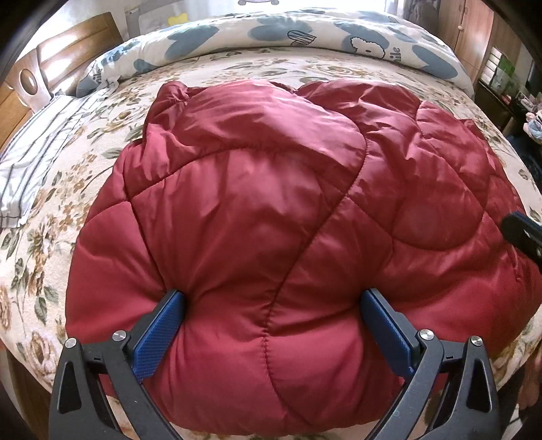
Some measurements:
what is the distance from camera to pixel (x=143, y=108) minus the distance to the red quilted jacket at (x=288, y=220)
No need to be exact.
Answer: 10 inches
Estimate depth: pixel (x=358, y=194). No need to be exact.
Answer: 4 inches
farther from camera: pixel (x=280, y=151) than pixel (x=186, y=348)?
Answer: Yes
